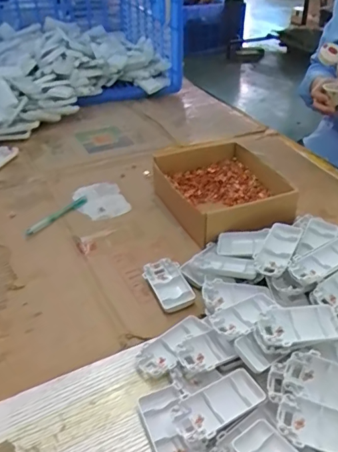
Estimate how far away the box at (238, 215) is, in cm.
80.0
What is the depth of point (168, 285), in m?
0.628
